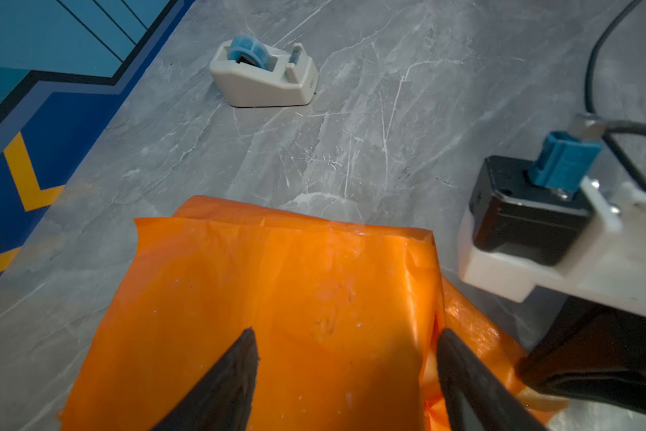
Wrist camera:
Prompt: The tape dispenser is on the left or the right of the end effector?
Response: left

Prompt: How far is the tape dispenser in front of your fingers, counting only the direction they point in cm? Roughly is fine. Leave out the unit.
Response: 25

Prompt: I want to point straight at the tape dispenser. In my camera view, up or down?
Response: up

